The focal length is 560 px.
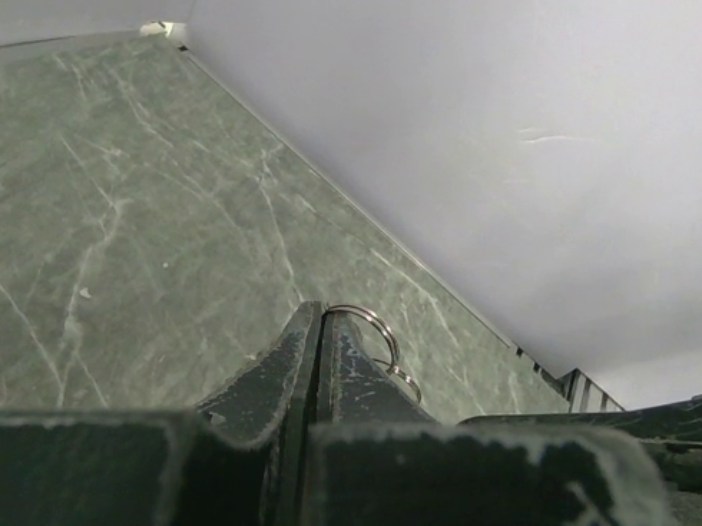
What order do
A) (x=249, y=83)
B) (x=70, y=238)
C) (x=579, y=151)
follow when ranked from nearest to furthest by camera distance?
(x=70, y=238) < (x=579, y=151) < (x=249, y=83)

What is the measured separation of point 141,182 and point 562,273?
19.31 inches

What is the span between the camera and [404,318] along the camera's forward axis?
62.8 centimetres

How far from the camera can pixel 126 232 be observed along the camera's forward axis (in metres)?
0.50

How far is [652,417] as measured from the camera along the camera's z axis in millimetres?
127

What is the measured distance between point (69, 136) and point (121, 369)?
0.816 ft

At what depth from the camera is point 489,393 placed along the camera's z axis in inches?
24.65

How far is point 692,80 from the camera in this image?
1.744ft

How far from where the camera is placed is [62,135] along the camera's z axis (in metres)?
0.53

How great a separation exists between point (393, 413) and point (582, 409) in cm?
69.2

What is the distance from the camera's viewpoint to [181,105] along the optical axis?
0.65 metres

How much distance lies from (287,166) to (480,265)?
0.911ft

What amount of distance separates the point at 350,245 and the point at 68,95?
1.111ft

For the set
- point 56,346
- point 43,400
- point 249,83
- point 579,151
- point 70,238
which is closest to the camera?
point 43,400

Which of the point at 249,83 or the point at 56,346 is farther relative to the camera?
the point at 249,83

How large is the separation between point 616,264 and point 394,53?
1.168ft

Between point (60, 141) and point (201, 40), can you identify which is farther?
point (201, 40)

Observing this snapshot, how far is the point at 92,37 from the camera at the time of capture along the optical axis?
0.64 metres

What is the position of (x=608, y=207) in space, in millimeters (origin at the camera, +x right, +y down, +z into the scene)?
(287, -62, 622)

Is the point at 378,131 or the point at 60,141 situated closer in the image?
the point at 60,141

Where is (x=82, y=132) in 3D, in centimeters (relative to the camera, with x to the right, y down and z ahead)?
(-26.5, -12.9, 54.6)

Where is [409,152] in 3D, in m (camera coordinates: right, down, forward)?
(0.073, -0.139, 0.702)

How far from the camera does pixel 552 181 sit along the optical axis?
637mm
